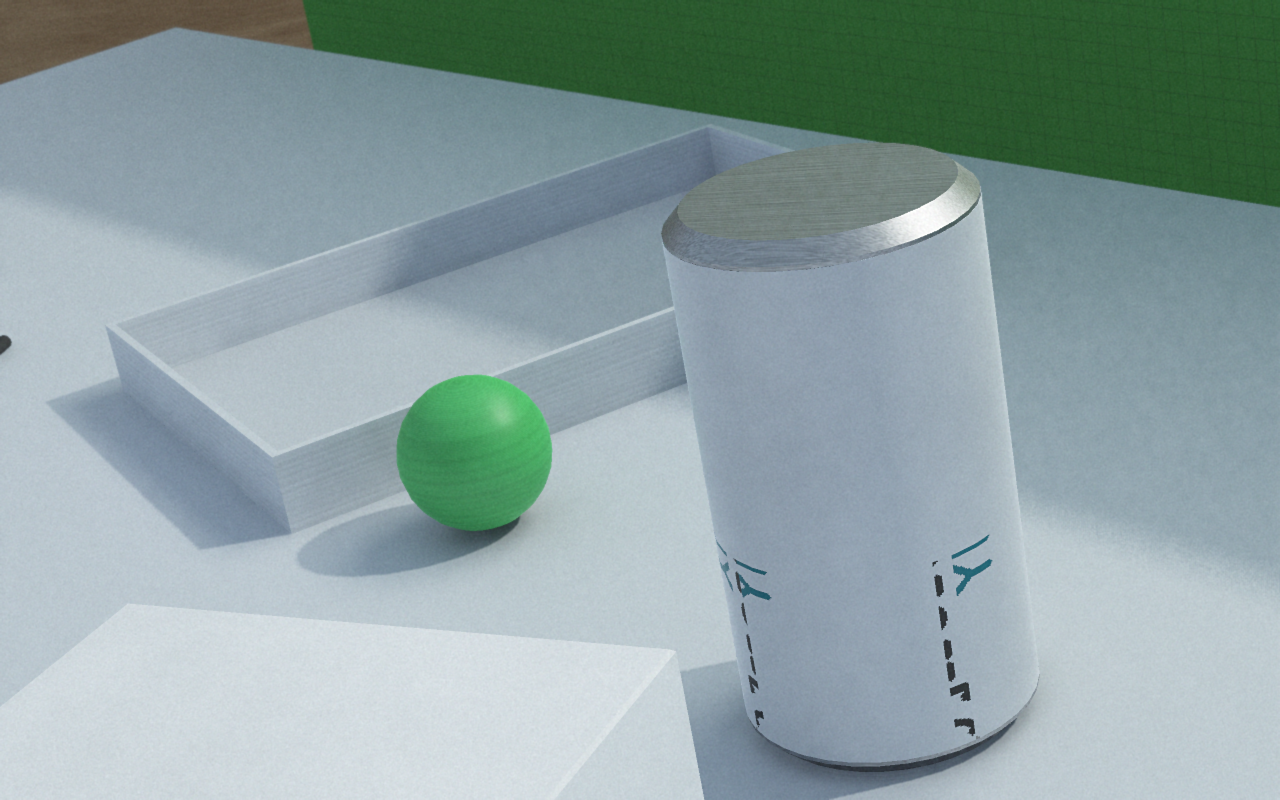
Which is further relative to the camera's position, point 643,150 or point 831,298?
point 643,150

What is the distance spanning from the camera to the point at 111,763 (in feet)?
1.333

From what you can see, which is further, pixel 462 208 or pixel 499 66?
pixel 499 66

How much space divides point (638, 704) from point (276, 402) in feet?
1.238

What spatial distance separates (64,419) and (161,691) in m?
0.371

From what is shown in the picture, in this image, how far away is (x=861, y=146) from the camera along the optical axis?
49.9cm

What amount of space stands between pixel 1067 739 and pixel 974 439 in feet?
0.238

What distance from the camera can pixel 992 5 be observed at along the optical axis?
3.153ft

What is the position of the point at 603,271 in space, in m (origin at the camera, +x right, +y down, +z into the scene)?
(-0.013, -0.045, 0.815)

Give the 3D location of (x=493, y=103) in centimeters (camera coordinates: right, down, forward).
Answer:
(-6.7, -13.5, 106.1)

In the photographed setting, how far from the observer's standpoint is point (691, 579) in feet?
1.954

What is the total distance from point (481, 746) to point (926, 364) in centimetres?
12.7

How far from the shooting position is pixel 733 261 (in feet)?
1.496

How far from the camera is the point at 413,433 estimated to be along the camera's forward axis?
626mm

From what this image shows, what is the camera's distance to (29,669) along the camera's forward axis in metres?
0.614

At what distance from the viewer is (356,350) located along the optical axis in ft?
2.574

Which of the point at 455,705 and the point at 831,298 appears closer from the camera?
the point at 455,705
